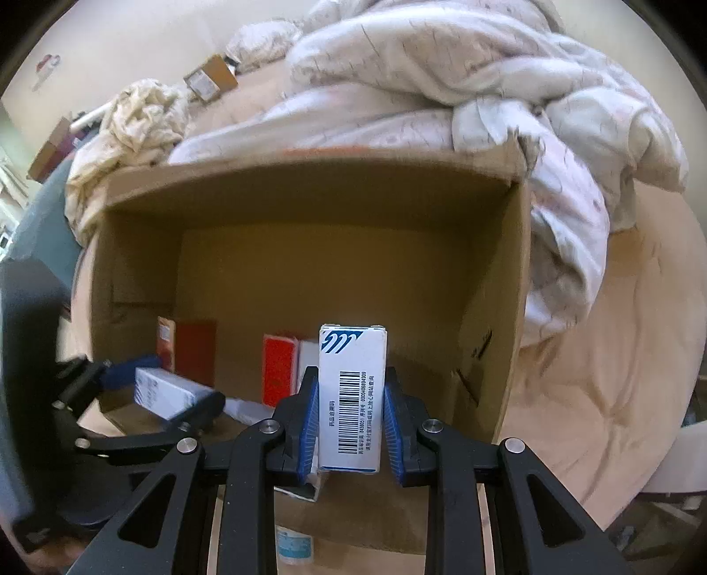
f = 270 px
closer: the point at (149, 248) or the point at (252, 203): The point at (252, 203)
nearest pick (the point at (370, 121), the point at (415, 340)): The point at (415, 340)
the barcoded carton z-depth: 4.0 inches
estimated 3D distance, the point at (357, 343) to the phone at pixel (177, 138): Not in the image
